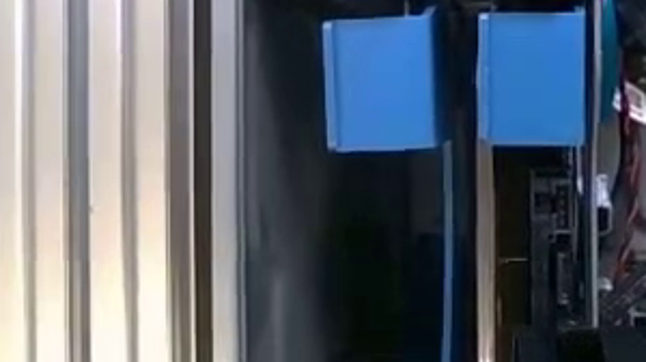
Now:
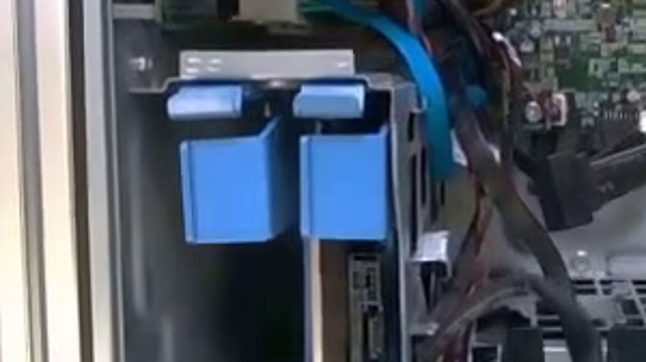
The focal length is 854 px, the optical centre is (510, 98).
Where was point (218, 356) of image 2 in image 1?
[322, 332]
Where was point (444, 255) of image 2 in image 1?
[606, 202]
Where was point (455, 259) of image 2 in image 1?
[608, 214]
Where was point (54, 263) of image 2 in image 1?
[101, 249]
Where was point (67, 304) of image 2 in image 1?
[114, 297]
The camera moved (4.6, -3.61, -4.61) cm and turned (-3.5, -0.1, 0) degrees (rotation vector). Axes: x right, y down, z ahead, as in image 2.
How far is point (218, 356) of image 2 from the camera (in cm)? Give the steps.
Same point in image 1: (322, 332)
Lens distortion: small
With the camera's turn undone = (322, 332) rotated by (3.5, 0.1, 0) degrees = (326, 277)
Shift in x = 326 - 218 = 108 px
Pixels from centre = 326 - 510 = -184 px
Depth = (focal length * move right - pixels from centre * move ahead) / shift = (854 * 4.6 - (-184) * (-4.61)) / 108 = (3928.4 - 848.24) / 108 = 3080.16 / 108 = 28.5 cm
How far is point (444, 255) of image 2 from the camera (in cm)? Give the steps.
Same point in image 1: (606, 202)
Lens distortion: small
With the camera's turn undone = (606, 202) rotated by (3.5, 0.1, 0) degrees = (607, 149)
Shift in x = 607 - 444 = 163 px
Pixels from centre = 607 - 510 = 97 px
Depth = (focal length * move right - pixels from centre * move ahead) / shift = (854 * 4.6 - 97 * (-4.61)) / 163 = (3928.4 - (-447.17)) / 163 = 4375.57 / 163 = 26.8 cm
